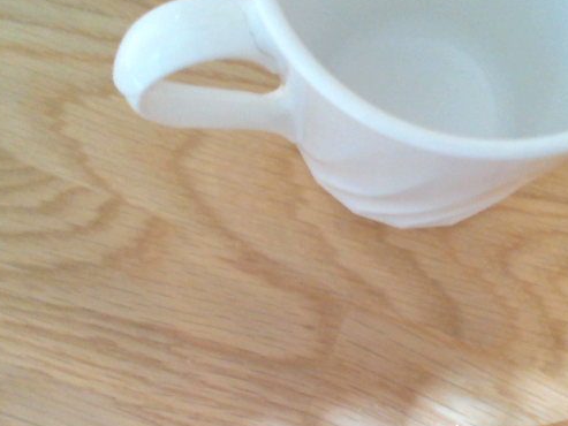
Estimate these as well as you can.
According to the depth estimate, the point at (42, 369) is 17 centimetres from the camera.
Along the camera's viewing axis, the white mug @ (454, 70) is 18 centimetres out.
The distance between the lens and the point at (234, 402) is 17 centimetres.
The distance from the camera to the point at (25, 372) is 17 centimetres.
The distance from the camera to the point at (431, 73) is 18 centimetres.
